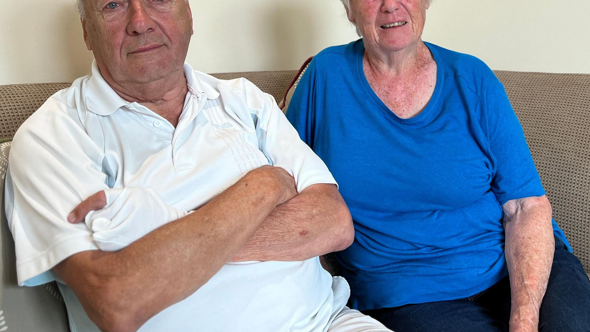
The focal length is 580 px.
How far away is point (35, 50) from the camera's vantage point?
1.54 meters

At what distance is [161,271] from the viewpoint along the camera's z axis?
0.97 metres

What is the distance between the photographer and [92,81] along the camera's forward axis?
3.90 ft

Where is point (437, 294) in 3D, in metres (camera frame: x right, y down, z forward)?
(0.34, 0.30, 1.35)

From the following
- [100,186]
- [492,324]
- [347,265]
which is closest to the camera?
[100,186]

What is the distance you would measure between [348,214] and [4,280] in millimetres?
645

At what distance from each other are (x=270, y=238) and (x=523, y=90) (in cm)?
109

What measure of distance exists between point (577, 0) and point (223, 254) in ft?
5.47

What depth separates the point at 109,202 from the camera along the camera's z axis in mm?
1020

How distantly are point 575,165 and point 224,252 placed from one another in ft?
3.68

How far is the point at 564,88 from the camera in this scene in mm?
1731

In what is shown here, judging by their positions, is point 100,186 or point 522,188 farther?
point 522,188

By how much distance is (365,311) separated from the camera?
4.79 feet

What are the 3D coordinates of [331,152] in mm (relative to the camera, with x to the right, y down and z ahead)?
(91, -34, 1443)

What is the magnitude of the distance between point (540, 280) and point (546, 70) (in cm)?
112

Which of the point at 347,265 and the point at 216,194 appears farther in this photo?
the point at 347,265

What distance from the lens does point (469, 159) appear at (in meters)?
1.39

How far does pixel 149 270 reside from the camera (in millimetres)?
961

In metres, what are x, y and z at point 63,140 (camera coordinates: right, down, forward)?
(-0.42, -0.05, 1.09)

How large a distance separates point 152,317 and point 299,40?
4.64 ft

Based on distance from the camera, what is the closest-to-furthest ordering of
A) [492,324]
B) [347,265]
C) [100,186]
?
1. [100,186]
2. [492,324]
3. [347,265]

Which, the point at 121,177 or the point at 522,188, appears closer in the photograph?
the point at 121,177

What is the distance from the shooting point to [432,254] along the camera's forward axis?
54.4 inches
